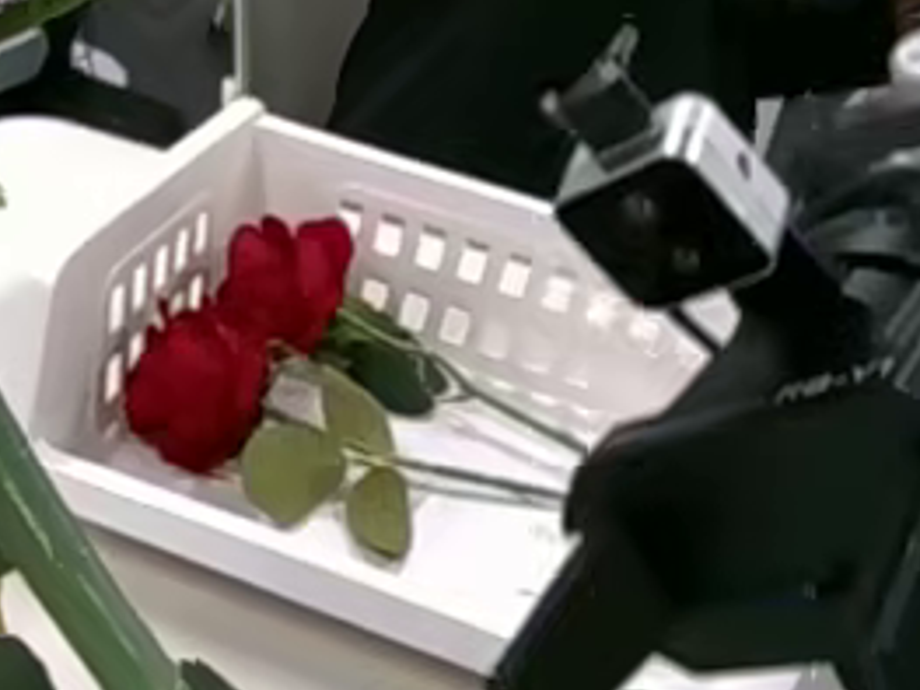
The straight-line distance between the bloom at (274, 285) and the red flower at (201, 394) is 8.6 cm.
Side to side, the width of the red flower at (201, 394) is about 6.2 cm.
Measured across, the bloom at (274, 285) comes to 6.1 cm.
